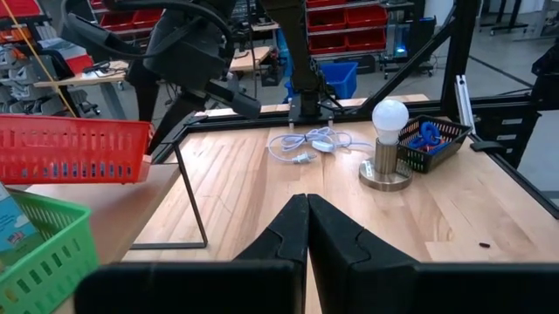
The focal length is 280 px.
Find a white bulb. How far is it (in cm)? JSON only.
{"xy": [390, 114], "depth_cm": 47.0}
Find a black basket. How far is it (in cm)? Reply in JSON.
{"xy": [424, 161], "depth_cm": 52.5}
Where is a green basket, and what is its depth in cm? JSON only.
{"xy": [39, 282], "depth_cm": 19.4}
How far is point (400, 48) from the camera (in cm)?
381.2
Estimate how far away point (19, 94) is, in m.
2.413
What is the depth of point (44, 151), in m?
0.262
